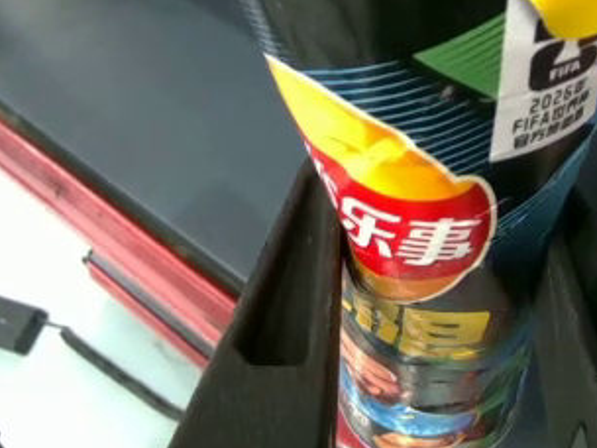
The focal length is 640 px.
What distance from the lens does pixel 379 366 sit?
124 mm

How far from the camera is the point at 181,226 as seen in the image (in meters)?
0.33

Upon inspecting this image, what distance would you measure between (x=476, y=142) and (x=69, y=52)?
39.5cm

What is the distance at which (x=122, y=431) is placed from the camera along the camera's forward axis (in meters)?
1.23

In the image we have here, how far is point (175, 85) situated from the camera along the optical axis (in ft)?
1.28

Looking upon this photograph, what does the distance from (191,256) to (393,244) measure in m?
0.24

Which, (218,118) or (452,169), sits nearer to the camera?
(452,169)

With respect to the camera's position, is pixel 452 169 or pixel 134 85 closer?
pixel 452 169

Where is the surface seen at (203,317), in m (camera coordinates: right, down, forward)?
(-0.046, 0.046, 0.332)

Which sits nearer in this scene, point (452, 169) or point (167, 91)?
point (452, 169)

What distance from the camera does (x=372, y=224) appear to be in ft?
0.30

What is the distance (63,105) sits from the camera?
39.5 cm

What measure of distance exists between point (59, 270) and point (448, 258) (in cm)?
141.6

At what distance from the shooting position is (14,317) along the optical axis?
1.37 meters

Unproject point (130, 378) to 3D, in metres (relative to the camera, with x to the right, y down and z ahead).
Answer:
(-0.303, 0.283, 1.253)

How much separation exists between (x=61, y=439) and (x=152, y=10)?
3.400ft

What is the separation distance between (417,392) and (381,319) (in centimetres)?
2.1

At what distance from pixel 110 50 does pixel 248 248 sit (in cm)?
18.0

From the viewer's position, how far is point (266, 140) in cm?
35.2

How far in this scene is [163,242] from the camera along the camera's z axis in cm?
33.1

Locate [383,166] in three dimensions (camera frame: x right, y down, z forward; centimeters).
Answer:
(1.1, -0.7, 7.9)
